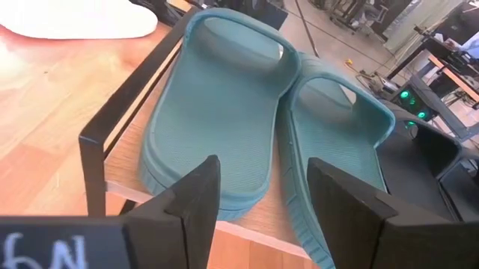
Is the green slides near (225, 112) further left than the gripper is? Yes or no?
Yes
